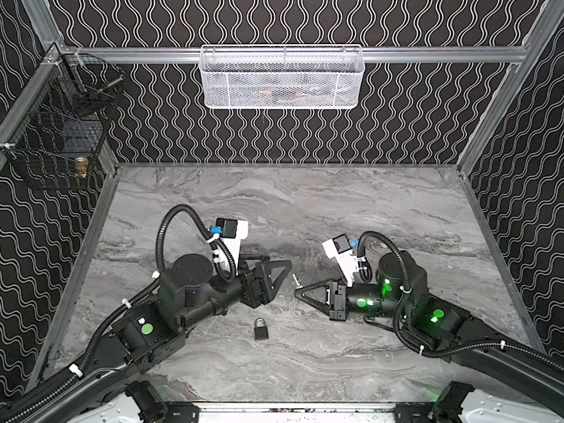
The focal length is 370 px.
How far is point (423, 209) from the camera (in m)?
1.12
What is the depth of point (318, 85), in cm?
96.2
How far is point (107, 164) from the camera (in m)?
1.22
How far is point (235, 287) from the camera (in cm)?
59.4
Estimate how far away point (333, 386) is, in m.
0.81
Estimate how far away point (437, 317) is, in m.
0.57
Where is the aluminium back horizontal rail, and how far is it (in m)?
(511, 53), 0.954 m
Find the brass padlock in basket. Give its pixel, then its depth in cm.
(80, 161), 82.6 cm
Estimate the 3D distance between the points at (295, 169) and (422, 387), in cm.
70.6
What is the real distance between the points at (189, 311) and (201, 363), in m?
0.38
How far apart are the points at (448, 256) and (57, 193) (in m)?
1.05
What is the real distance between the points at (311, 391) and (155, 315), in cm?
44.5
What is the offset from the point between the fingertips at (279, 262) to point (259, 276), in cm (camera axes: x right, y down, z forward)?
-3.4, 1.2, -7.6
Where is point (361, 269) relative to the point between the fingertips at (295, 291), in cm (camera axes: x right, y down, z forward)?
11.7, -4.7, -3.4
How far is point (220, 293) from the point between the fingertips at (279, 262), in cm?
14.0
